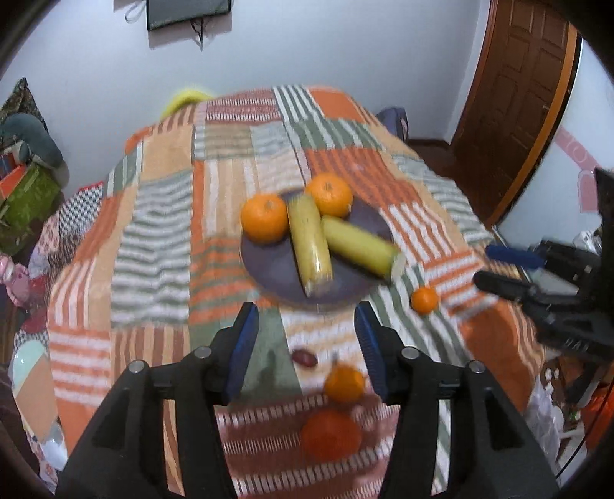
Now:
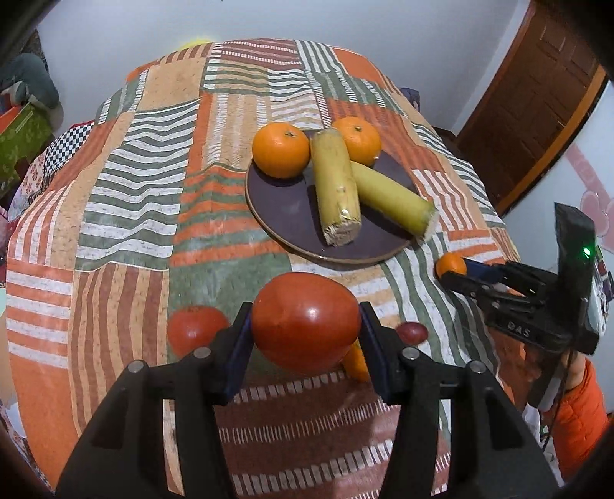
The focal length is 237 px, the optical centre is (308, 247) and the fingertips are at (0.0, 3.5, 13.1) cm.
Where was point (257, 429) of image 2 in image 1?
[263, 441]
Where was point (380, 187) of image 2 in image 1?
[349, 241]
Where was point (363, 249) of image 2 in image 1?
[339, 294]
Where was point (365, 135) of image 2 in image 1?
[336, 191]
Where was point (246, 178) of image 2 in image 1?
[239, 246]
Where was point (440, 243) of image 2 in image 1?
[415, 276]
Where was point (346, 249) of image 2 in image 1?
[325, 297]
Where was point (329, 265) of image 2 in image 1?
[313, 311]
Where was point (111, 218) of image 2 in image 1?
[135, 287]
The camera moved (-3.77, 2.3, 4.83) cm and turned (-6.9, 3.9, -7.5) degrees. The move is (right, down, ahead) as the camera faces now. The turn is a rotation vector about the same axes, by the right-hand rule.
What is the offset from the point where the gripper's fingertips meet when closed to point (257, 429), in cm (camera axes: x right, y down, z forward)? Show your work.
Same point in image 1: (263, 441)
Lens distortion: too large to triangulate
Depth ≈ 12.3 cm
Right of the camera ≈ -3.5 cm
Down from the camera ≈ 12.4 cm
From the fingertips = (right, down, depth) − fingertips = (-3.5, 12.4, 12.3) − (0.0, 3.5, 13.1) = (-3.5, 8.9, -0.8) cm
Is that point where the fingertips would close? no
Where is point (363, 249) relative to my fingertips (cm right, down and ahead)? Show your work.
Same point in image 1: (339, 294)
Lens distortion: small
With the camera's turn undone = (339, 294) rotated by (6.9, -3.9, 7.5) degrees = (318, 267)
Shift in x = 318 − 363 = -45 px
Pixels from centre = 318 − 308 = 10 px
Depth = (focal length × move right − pixels from centre × move ahead) / shift = (237 × (-3.77) − 10 × 4.83) / (-45) = (-893.49 − 48.3) / (-45) = -941.79 / (-45) = 20.9 cm
Right of the camera ≈ 5.0 cm
Down from the camera ≈ 0.2 cm
From the fingertips = (right, down, depth) − fingertips = (5.0, 0.2, 20.9) − (0.0, 3.5, 13.1) = (5.0, -3.3, 7.8) cm
Is that point where the fingertips would close? no
